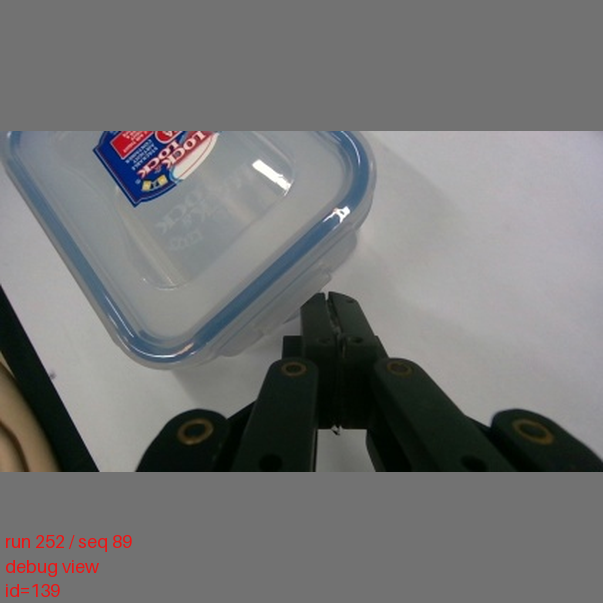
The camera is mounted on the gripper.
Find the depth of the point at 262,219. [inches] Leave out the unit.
3.5
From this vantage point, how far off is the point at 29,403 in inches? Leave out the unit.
5.9
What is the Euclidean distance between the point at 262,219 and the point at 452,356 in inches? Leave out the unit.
3.6
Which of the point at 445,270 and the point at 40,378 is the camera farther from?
point at 40,378
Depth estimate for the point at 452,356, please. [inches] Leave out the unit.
4.9
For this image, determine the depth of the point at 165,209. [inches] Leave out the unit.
3.7
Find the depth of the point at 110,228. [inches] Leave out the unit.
3.9
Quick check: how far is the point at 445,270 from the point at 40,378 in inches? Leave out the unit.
7.8
